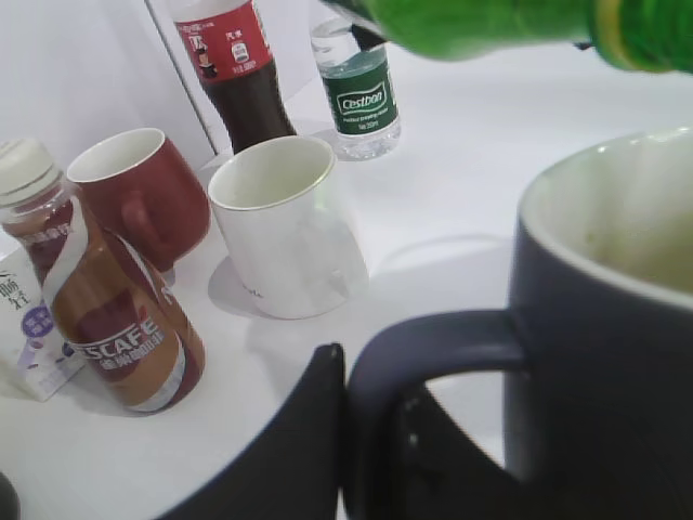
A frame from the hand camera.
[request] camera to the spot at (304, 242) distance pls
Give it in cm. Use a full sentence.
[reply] The spot at (304, 242) has a depth from the camera of 31.0 centimetres.
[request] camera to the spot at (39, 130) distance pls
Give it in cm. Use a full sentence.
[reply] The spot at (39, 130) has a depth from the camera of 42.9 centimetres.
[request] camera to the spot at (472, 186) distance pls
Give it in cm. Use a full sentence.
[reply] The spot at (472, 186) has a depth from the camera of 41.1 centimetres.
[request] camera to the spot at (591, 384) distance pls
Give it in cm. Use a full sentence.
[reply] The spot at (591, 384) has a depth from the camera of 7.7 centimetres.
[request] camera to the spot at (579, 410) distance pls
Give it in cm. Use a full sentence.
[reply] The spot at (579, 410) has a depth from the camera of 8.0 centimetres.
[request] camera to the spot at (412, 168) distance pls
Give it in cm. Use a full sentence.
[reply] The spot at (412, 168) has a depth from the camera of 45.3 centimetres.
